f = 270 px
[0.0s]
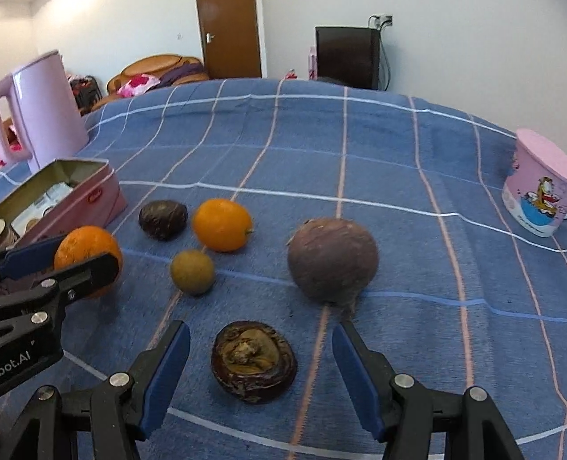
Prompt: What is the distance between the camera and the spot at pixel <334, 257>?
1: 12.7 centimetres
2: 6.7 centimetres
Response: 1

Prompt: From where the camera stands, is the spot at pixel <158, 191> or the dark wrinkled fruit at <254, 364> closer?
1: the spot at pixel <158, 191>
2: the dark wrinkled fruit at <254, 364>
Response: 2

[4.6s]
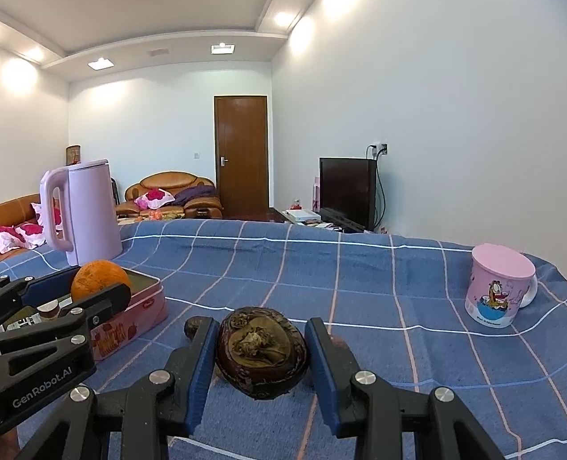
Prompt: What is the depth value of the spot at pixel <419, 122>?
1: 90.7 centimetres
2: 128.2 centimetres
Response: 2

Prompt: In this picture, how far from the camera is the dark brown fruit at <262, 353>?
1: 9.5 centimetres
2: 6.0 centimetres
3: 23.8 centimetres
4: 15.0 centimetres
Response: 1

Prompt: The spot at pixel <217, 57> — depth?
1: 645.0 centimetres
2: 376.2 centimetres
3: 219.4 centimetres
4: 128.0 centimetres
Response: 2

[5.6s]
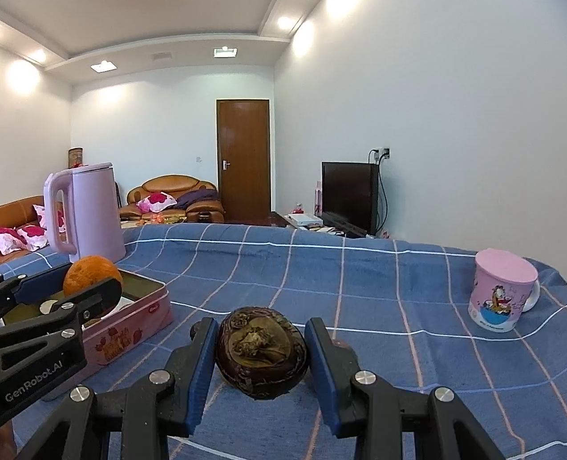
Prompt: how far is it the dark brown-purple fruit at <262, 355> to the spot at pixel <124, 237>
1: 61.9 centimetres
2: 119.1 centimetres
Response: 1

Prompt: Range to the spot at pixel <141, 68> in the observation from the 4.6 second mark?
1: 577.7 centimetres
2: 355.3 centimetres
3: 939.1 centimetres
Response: 2

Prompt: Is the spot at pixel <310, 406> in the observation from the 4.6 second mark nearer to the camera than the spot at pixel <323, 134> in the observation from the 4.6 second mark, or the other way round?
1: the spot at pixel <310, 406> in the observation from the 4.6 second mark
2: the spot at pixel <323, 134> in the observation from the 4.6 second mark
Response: 1

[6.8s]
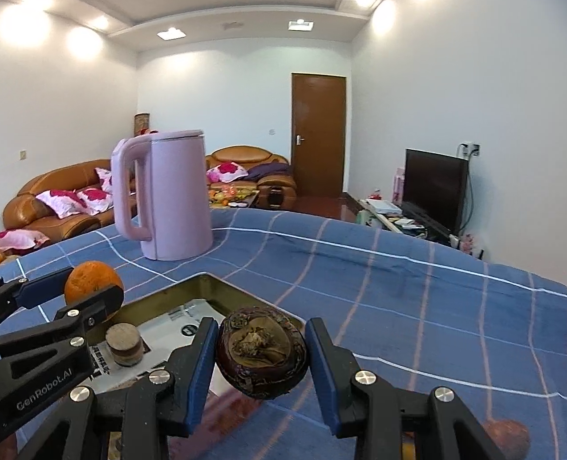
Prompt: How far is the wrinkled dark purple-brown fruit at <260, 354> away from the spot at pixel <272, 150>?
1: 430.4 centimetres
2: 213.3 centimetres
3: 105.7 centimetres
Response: 1

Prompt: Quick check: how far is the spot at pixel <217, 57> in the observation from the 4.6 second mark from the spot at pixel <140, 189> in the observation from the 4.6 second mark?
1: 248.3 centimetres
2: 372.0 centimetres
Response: 1

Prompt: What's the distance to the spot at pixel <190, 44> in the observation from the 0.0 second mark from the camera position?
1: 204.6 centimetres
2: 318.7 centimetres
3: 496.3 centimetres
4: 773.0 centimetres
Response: 2

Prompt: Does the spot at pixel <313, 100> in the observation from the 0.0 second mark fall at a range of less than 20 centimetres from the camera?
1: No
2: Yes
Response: 1

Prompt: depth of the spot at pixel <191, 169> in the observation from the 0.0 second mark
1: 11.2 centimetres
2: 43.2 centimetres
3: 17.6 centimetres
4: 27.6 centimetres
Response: 4

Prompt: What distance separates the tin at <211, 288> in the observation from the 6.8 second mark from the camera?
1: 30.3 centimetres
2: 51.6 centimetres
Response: 1

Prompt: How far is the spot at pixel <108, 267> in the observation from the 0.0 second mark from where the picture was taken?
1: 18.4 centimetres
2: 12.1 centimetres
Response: 2

